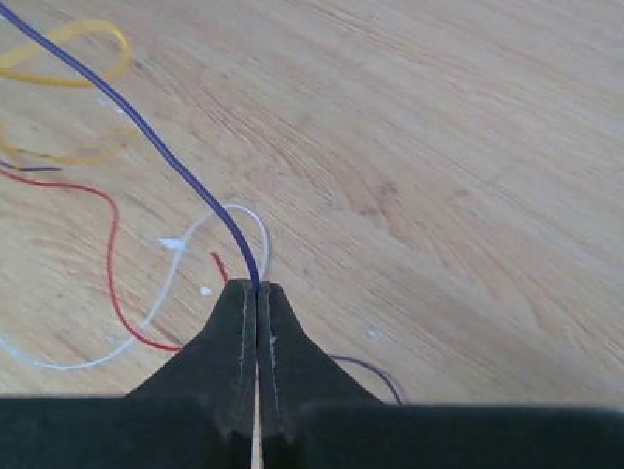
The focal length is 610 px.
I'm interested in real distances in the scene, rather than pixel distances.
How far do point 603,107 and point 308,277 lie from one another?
0.762ft

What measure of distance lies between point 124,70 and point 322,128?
0.14 metres

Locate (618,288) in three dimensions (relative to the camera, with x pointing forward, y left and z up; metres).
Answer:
(0.346, -0.169, -0.030)

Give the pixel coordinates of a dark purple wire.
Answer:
[124,107]

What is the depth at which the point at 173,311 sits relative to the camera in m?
0.33

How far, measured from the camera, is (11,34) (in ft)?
1.38

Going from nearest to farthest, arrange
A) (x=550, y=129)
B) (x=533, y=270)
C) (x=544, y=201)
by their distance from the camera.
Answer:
(x=533, y=270) < (x=544, y=201) < (x=550, y=129)

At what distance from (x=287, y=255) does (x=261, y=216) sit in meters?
0.03

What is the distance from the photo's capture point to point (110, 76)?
0.41m

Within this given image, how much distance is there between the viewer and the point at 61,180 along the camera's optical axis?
363mm

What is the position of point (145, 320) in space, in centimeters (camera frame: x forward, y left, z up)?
(32.2, 8.9, -4.6)

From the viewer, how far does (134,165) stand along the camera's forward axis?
371 millimetres

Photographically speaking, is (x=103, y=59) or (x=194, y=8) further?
(x=194, y=8)

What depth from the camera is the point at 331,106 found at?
1.315 feet

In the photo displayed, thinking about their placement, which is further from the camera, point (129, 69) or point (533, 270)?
point (129, 69)

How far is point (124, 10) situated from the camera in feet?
1.43

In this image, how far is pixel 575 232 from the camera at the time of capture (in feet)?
1.19

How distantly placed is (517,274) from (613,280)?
5.3 cm
